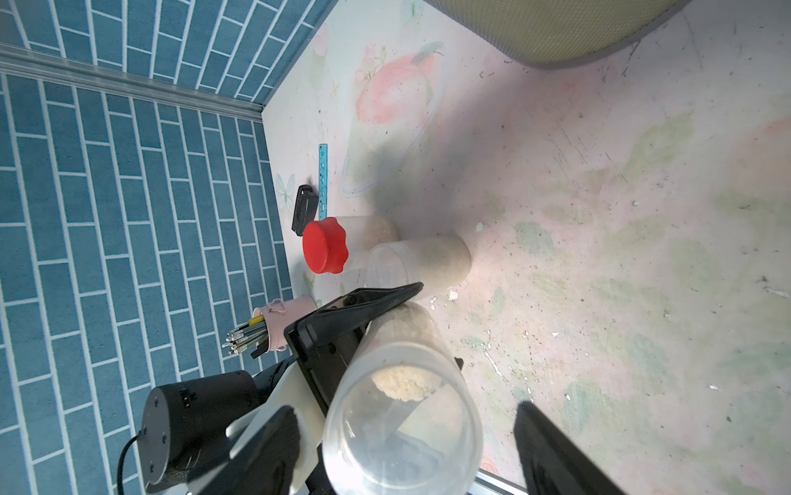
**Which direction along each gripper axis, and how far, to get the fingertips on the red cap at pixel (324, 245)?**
left: 9.7 cm / down: 5.8 cm / forward: 25.7 cm

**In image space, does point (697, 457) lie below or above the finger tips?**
below

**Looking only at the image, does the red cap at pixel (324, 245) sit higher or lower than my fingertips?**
higher

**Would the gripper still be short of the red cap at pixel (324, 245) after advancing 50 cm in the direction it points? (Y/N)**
N

